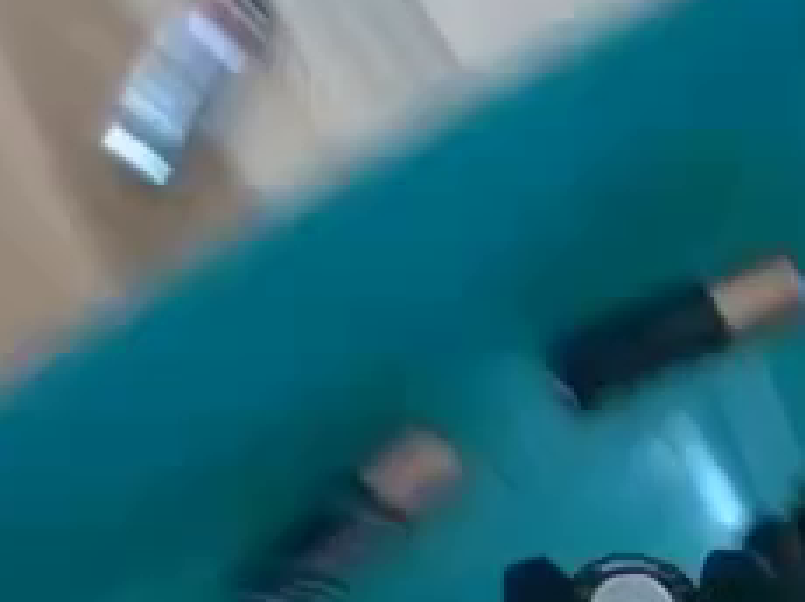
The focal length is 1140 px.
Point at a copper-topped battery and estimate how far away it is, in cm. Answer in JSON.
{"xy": [691, 320], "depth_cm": 21.3}
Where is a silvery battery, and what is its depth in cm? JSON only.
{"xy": [208, 40], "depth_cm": 24.3}
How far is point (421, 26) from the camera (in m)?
0.24
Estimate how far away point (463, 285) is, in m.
0.19
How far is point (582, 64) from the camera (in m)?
0.16
